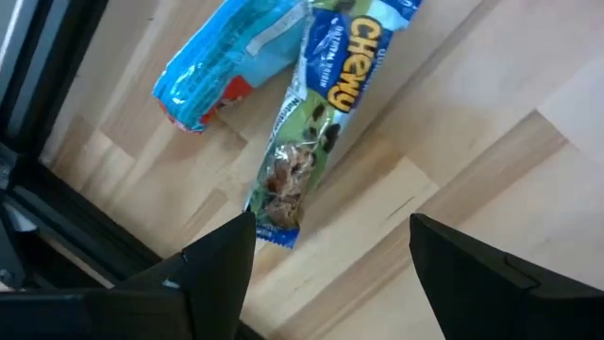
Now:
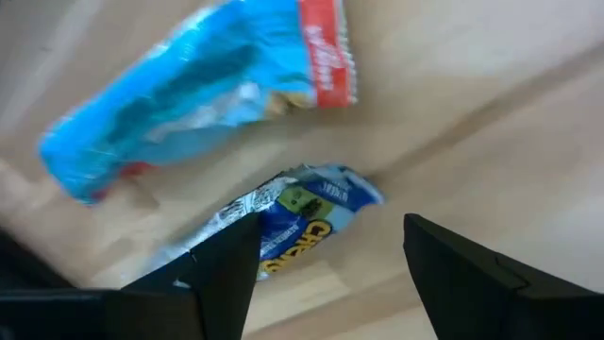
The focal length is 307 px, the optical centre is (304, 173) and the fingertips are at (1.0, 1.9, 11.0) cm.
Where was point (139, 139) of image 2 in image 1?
[242, 50]
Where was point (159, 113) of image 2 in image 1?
[259, 20]
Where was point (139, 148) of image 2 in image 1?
[241, 60]
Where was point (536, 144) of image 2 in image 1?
out of view
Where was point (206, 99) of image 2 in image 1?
out of view
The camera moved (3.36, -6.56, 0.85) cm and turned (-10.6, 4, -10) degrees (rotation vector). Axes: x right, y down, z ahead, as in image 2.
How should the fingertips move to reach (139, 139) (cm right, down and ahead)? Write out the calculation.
Same point in image 1: (242, 50)
Lens distortion: small
Without the rotation = (242, 50) rotated by (10.6, -4, 10) degrees = (242, -37)
Parallax in y = -37 - 139 = -176 px
Pixels from centre = -37 - 173 = -210 px
Depth = (focal length * move down - pixels from centre * move ahead) / parallax = (307 * (-6.56) - (-210) * 0.85) / (-176) = (-2013.92 - (-178.5)) / (-176) = -1835.42 / (-176) = 10.4 cm
Right of the camera = (x - centre x) * depth / focal length = (139 - 304) * 10.4 / 307 = -5.6 cm
Down from the camera = (y - centre y) * depth / focal length = (139 - 173) * 10.4 / 307 = -1.2 cm
Offset = (right, down, depth) - fingertips = (-5.6, -1.2, 10.4) - (1.0, 1.9, 11.0) = (-6.6, -3.1, -0.6) cm
Would the fingertips close on that exact spot? no
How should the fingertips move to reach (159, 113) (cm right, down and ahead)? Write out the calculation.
Same point in image 1: (259, 20)
Lens distortion: small
Without the rotation = (259, 20) rotated by (10.6, -4, 10) degrees = (266, -70)
Parallax in y = -70 - 113 = -183 px
Pixels from centre = -70 - 173 = -243 px
Depth = (focal length * move down - pixels from centre * move ahead) / parallax = (307 * (-6.56) - (-243) * 0.85) / (-183) = (-2013.92 - (-206.55)) / (-183) = -1807.37 / (-183) = 9.9 cm
Right of the camera = (x - centre x) * depth / focal length = (159 - 304) * 9.9 / 307 = -4.7 cm
Down from the camera = (y - centre y) * depth / focal length = (113 - 173) * 9.9 / 307 = -1.9 cm
Offset = (right, down, depth) - fingertips = (-4.7, -1.9, 9.9) - (1.0, 1.9, 11.0) = (-5.7, -3.8, -1.1) cm
Would the fingertips close on that exact spot? no
